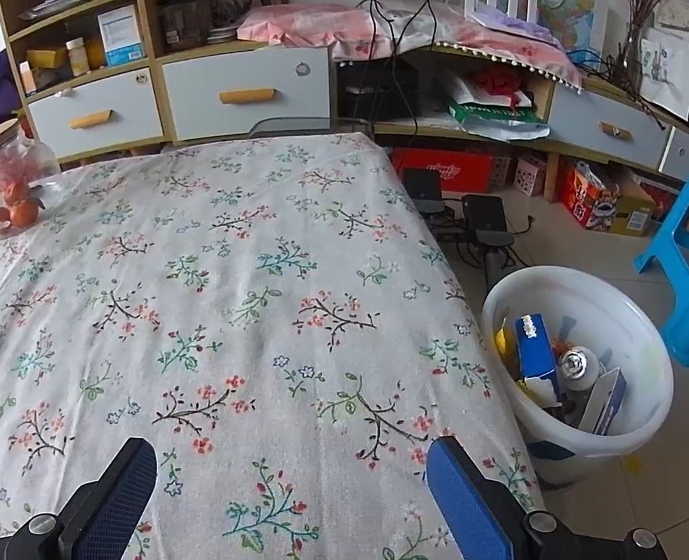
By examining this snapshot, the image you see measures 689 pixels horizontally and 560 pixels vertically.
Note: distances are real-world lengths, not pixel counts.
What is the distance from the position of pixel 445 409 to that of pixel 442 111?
2.995 ft

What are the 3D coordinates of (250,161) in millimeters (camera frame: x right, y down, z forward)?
(-109, -146, 461)

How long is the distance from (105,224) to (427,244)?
1.067ft

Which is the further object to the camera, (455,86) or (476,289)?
(455,86)

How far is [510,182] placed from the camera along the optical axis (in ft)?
3.727

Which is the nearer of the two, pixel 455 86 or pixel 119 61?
pixel 119 61

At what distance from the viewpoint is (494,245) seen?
74.0cm

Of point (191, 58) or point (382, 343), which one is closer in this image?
point (382, 343)

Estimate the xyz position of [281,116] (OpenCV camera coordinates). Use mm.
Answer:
(-131, -376, 849)

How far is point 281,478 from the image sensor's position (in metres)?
0.184

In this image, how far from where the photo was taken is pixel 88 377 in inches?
8.85

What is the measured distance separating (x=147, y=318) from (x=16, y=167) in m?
0.294

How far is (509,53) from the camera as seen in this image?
795mm

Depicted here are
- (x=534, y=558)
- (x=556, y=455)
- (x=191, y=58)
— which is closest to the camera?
(x=534, y=558)

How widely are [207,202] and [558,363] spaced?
365mm

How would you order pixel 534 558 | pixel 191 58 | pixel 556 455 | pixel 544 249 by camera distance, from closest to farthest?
pixel 534 558
pixel 556 455
pixel 191 58
pixel 544 249

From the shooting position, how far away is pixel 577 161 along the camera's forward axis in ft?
3.267

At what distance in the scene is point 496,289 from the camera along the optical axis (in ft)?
1.076

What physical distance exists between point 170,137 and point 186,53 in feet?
0.708

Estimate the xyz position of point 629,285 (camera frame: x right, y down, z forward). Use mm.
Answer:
(745, -17, 842)

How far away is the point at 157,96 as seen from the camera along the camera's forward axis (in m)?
0.784

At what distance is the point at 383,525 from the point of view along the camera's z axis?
166 mm

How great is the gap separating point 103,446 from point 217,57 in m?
0.821
